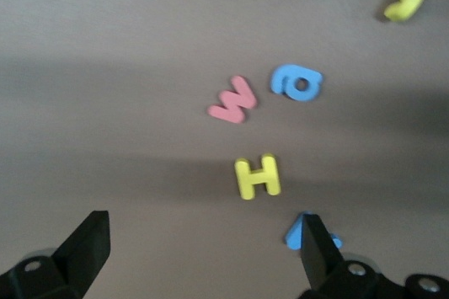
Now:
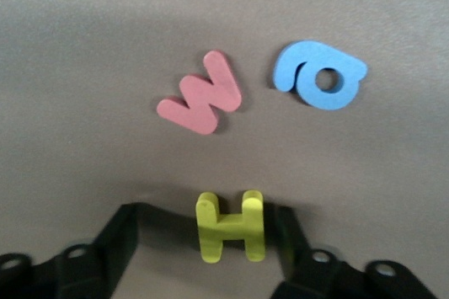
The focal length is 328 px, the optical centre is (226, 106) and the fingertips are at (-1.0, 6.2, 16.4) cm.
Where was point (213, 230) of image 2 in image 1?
[247, 179]
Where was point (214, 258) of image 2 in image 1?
[250, 196]
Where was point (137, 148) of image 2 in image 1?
[197, 136]
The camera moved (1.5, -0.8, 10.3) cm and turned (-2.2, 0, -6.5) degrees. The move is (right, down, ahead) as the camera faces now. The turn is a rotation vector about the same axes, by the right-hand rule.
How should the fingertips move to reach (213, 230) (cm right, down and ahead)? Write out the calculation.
In image 1: (247, 179)
Lens distortion: small
With the camera's turn undone = (247, 179) rotated by (2.2, 0, 6.5) degrees = (239, 168)
Disparity in y = 168 - 230 = -62 px
Pixels from centre = 168 - 106 = 62 px
Depth = (focal length * move down - pixels from centre * move ahead) / disparity = (328 * (-0.8) - 62 * 10.3) / (-62) = (-262.4 - 638.6) / (-62) = -901 / (-62) = 14.5 cm
Right of the camera = (x - centre x) * depth / focal length = (213 - 226) * 14.5 / 328 = -0.6 cm
Down from the camera = (y - centre y) * depth / focal length = (230 - 106) * 14.5 / 328 = 5.5 cm
Offset = (right, down, depth) - fingertips = (-0.6, 5.5, 14.5) - (-1.0, 6.2, 16.4) = (0.4, -0.7, -1.9) cm
Would closing now pinch that exact spot? yes
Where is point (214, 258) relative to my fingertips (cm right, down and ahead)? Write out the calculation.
In image 1: (250, 196)
Lens distortion: small
With the camera's turn undone = (250, 196) rotated by (2.2, 0, 6.5) degrees = (240, 185)
Disparity in y = 185 - 258 = -73 px
Pixels from centre = 185 - 106 = 79 px
Depth = (focal length * move down - pixels from centre * move ahead) / disparity = (328 * (-0.8) - 79 * 10.3) / (-73) = (-262.4 - 813.7) / (-73) = -1076.1 / (-73) = 14.7 cm
Right of the camera = (x - centre x) * depth / focal length = (214 - 226) * 14.7 / 328 = -0.5 cm
Down from the camera = (y - centre y) * depth / focal length = (258 - 106) * 14.7 / 328 = 6.8 cm
Offset = (right, down, depth) - fingertips = (-0.5, 6.8, 14.7) - (-1.0, 6.2, 16.4) = (0.5, 0.6, -1.7) cm
Would closing now pinch that exact spot? yes
